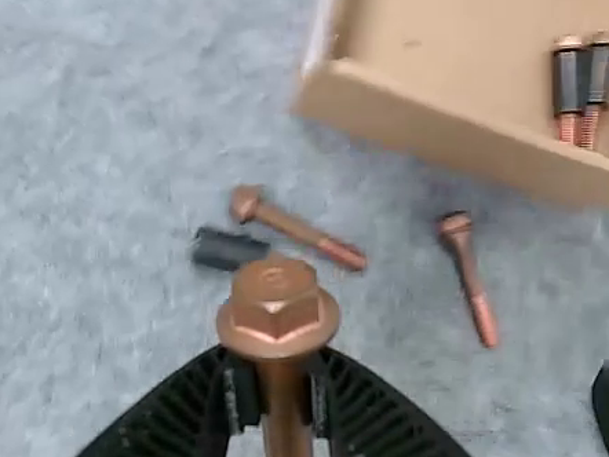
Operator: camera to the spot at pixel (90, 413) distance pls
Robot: About 10.9 in.
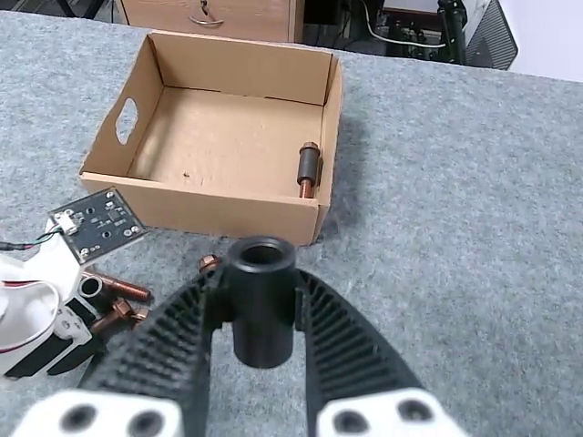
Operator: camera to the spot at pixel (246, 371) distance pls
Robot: About 11.9 in.
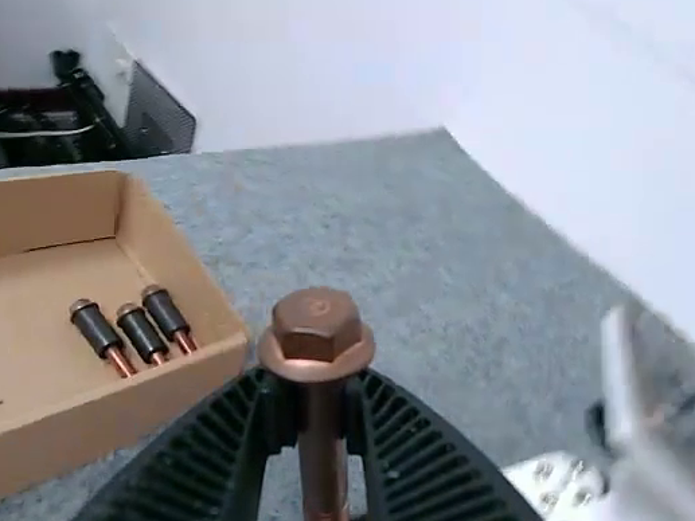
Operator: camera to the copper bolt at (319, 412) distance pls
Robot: About 4.7 in.
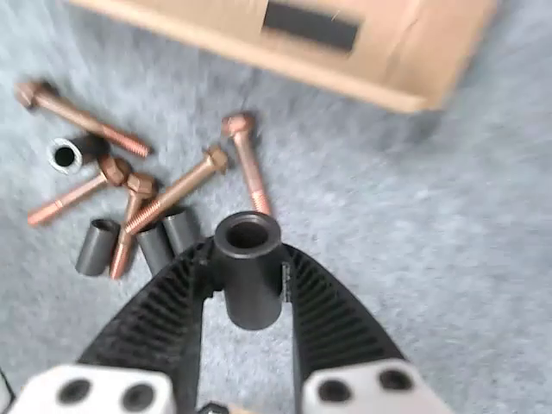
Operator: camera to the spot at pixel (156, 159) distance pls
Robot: About 9.1 in.
